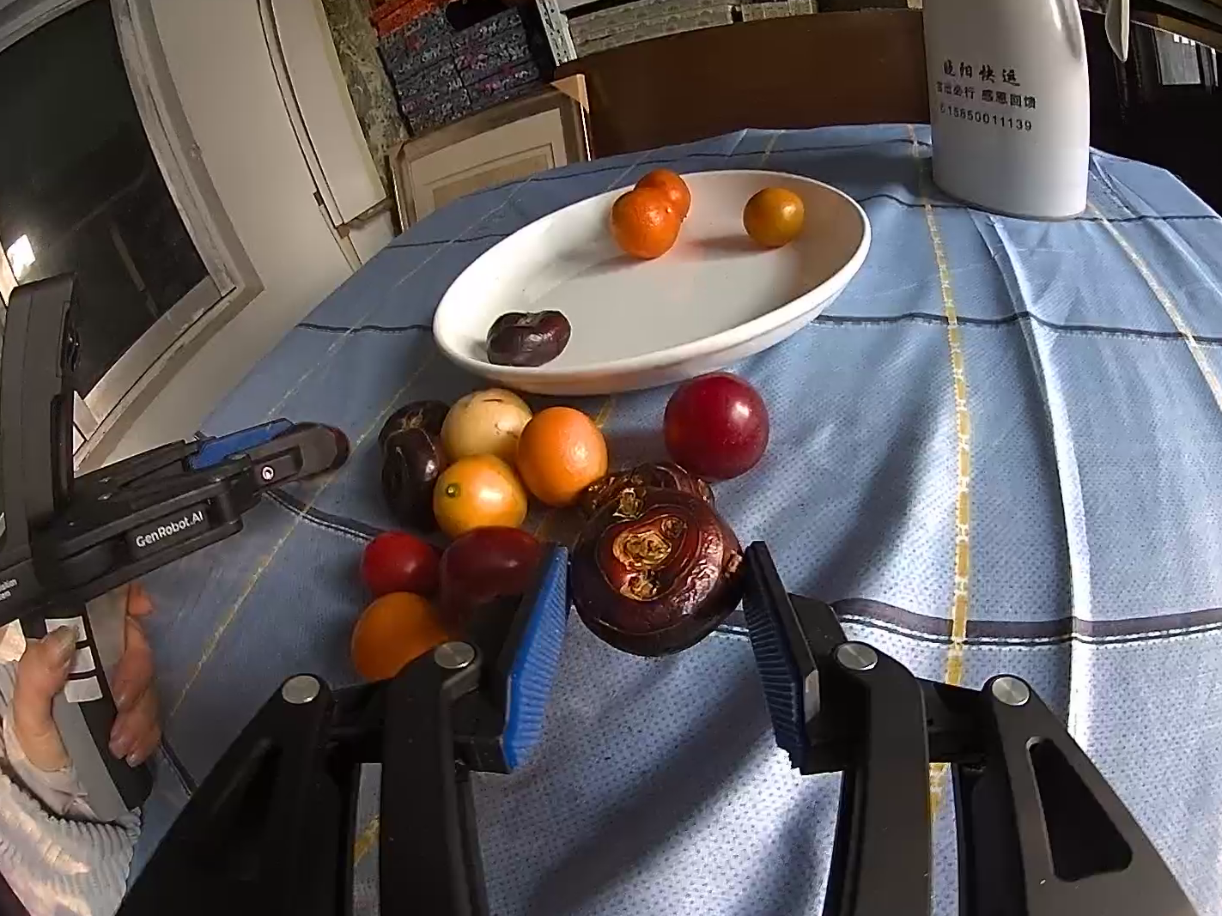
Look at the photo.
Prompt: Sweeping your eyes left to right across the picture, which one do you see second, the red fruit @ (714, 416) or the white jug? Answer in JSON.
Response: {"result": "the white jug"}

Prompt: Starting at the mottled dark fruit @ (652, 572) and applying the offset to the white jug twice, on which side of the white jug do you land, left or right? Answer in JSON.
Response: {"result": "right"}

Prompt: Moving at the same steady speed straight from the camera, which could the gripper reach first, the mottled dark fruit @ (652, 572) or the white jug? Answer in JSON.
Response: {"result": "the mottled dark fruit"}

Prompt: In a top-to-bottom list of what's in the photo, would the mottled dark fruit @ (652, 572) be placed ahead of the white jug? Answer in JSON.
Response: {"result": "no"}

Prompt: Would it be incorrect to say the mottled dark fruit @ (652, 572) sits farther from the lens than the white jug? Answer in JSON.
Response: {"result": "yes"}

